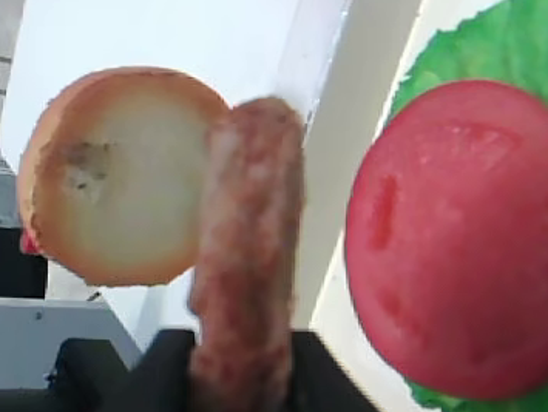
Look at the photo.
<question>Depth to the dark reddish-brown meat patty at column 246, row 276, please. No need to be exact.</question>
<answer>0.10 metres</answer>
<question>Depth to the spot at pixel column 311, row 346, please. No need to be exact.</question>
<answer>0.11 metres</answer>
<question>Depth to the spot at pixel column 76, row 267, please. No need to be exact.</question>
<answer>0.30 metres</answer>
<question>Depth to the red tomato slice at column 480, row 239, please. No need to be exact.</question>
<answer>0.20 metres</answer>
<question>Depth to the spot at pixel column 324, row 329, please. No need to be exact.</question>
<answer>0.29 metres</answer>
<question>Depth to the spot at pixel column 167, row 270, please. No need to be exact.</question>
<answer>0.33 metres</answer>
